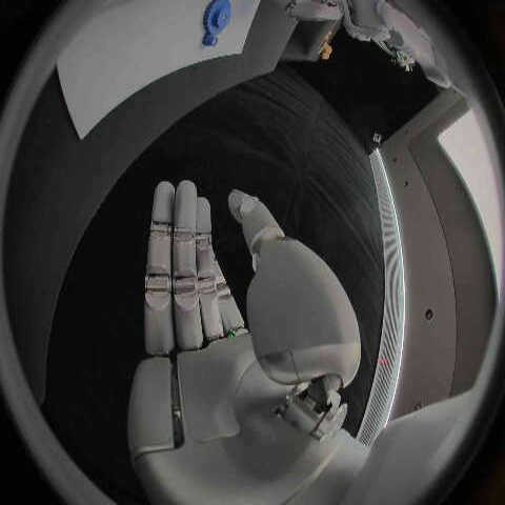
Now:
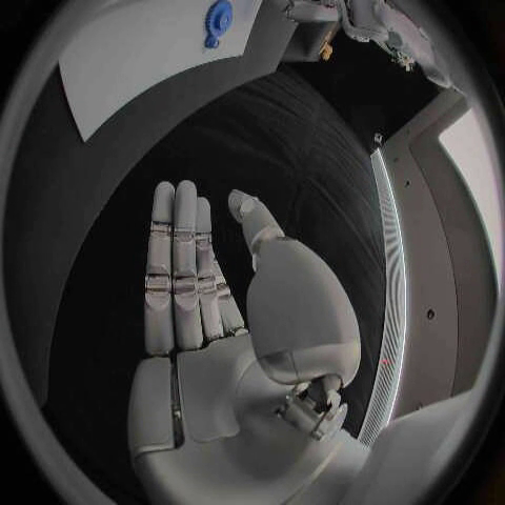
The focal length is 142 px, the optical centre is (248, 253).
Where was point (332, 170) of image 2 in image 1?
[332, 171]
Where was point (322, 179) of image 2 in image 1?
[321, 179]
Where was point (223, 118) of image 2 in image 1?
[222, 117]
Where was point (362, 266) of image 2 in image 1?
[361, 267]
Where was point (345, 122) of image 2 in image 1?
[345, 122]
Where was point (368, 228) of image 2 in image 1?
[368, 229]
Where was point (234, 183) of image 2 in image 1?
[233, 183]
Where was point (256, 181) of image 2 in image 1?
[255, 181]
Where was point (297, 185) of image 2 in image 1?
[296, 185]
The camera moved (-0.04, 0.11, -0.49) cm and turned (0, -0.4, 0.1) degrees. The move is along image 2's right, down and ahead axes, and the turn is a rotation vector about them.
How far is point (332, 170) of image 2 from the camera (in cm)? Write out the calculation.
Match in image 1: (332, 171)
Lens distortion: too large to triangulate
Depth ≈ 110.5 cm
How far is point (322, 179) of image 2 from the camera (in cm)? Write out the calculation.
Match in image 1: (321, 179)
Lens distortion: too large to triangulate
Depth ≈ 99.4 cm
